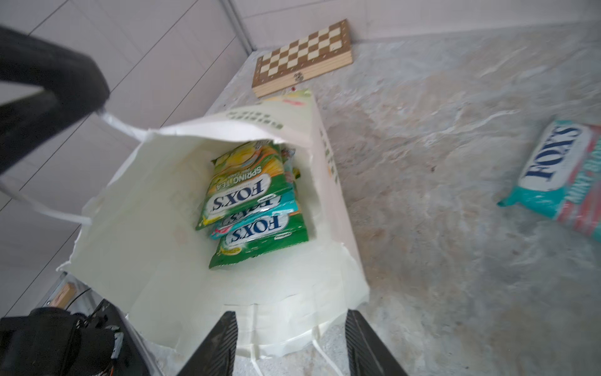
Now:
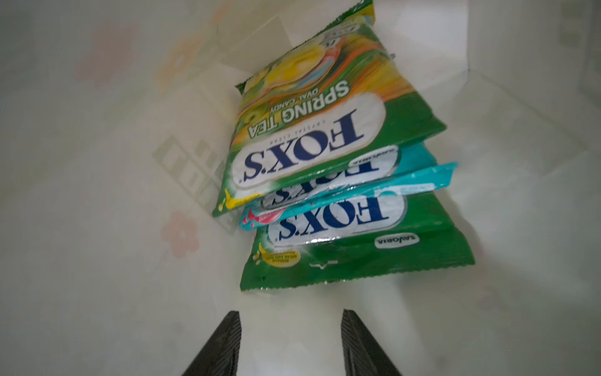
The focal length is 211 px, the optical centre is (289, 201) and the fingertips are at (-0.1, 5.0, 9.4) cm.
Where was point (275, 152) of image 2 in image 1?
[228, 197]
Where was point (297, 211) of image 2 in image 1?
[239, 225]
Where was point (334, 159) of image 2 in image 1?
[252, 199]
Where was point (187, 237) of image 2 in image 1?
[183, 240]
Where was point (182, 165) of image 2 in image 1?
[181, 204]
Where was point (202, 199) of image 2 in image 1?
[190, 221]
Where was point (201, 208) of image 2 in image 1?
[189, 225]
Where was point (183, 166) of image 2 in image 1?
[181, 204]
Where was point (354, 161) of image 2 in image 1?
[259, 200]
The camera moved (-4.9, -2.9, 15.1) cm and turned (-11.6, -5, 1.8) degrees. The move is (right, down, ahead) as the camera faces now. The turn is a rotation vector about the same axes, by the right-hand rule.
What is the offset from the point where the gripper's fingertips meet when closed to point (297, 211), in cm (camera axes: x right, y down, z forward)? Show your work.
Same point in image 1: (239, 225)
Lens distortion: small
Corrected for the turn = (239, 225) rotated by (11.6, 5, -1.8) degrees = (258, 183)
Shift in x = 258 − 297 = -39 px
Pixels from centre = 258 − 289 = -31 px
Depth = (focal length × move right − pixels from centre × move ahead) / shift = (211 × (-4.9) − (-31) × 15.1) / (-39) = (-1033.9 − (-468.1)) / (-39) = -565.8 / (-39) = 14.5 cm
Right of the camera = (x − centre x) × depth / focal length = (297 − 289) × 14.5 / 211 = 0.5 cm
Down from the camera = (y − centre y) × depth / focal length = (211 − 201) × 14.5 / 211 = 0.7 cm
From the fingertips = (right, down, depth) − fingertips = (0.5, 0.7, 14.5) − (-0.1, 5.0, 9.4) = (0.6, -4.3, 5.1) cm
Would closing now pinch that exact spot? no
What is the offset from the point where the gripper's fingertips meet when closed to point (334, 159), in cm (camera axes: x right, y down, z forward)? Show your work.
Same point in image 1: (252, 199)
Lens distortion: small
Corrected for the turn = (252, 199) rotated by (11.6, 5, -1.8) degrees = (269, 157)
Shift in x = 269 − 334 = -65 px
Pixels from centre = 269 − 289 = -20 px
Depth = (focal length × move right − pixels from centre × move ahead) / shift = (211 × (-4.9) − (-20) × 15.1) / (-65) = (-1033.9 − (-302)) / (-65) = -731.9 / (-65) = 11.3 cm
Right of the camera = (x − centre x) × depth / focal length = (334 − 289) × 11.3 / 211 = 2.4 cm
Down from the camera = (y − centre y) × depth / focal length = (159 − 201) × 11.3 / 211 = -2.2 cm
From the fingertips = (right, down, depth) − fingertips = (2.4, -2.2, 11.3) − (-0.1, 5.0, 9.4) = (2.5, -7.2, 1.9) cm
Would closing now pinch that exact spot? no
